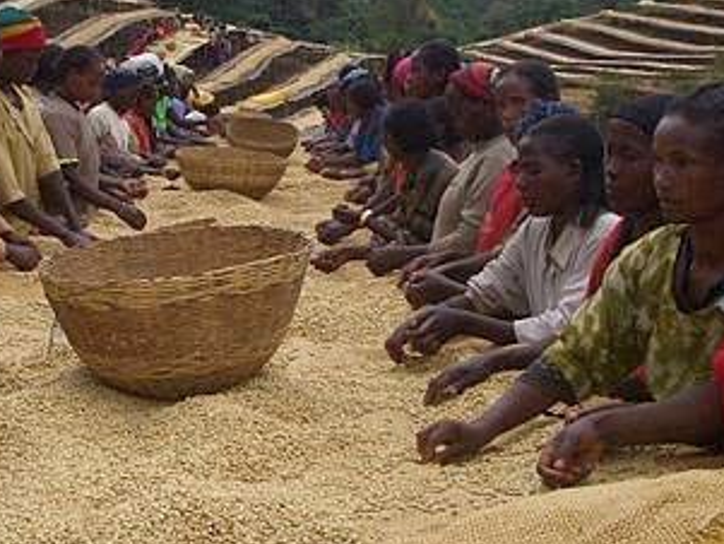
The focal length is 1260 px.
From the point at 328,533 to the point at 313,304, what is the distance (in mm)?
2857

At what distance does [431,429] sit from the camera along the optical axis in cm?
323

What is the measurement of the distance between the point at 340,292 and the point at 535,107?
1348 millimetres

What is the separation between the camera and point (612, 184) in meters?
3.67

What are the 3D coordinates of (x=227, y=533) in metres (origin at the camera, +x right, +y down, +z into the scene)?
(-0.29, 0.56, 2.70)

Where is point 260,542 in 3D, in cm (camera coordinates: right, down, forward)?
(-21, 57, 265)

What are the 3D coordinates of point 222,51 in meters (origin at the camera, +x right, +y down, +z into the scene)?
(-2.54, -4.02, 22.89)

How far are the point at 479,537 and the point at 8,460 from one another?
1.83m

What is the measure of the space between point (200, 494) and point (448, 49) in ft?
17.1

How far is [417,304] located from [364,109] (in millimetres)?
6273

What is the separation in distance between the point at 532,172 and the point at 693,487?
238 cm

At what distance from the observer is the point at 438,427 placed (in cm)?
322

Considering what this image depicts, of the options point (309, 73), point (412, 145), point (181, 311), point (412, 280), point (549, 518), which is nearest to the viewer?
point (549, 518)

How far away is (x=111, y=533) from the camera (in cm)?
270

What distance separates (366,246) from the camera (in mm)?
6776

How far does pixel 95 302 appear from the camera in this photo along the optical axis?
3.74 meters

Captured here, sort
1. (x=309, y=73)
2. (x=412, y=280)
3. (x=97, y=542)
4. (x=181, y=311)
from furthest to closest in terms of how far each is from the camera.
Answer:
(x=309, y=73), (x=412, y=280), (x=181, y=311), (x=97, y=542)

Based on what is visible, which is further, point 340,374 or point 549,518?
point 340,374

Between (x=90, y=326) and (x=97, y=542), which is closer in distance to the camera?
(x=97, y=542)

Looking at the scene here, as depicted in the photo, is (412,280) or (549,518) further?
(412,280)

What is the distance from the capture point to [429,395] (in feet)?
12.3

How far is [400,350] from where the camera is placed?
14.0ft

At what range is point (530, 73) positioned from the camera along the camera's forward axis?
5787 mm
